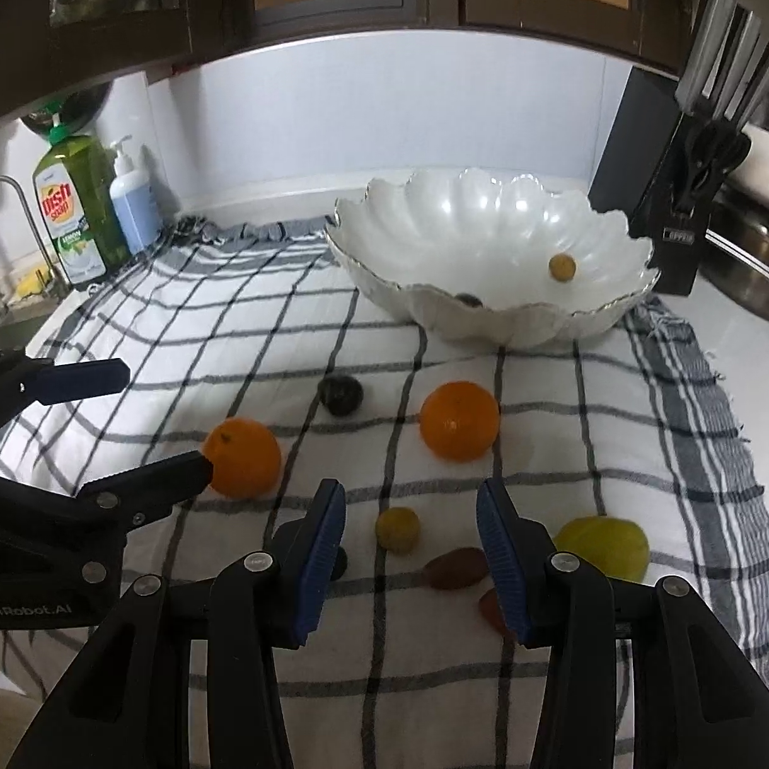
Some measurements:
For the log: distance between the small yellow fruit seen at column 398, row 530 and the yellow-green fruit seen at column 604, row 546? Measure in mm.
roughly 95 millimetres
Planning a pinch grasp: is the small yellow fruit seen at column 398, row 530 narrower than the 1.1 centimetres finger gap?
no
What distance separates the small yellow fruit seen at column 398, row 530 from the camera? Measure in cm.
roughly 17.6 centimetres
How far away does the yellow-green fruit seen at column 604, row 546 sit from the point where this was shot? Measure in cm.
roughly 13.8 centimetres
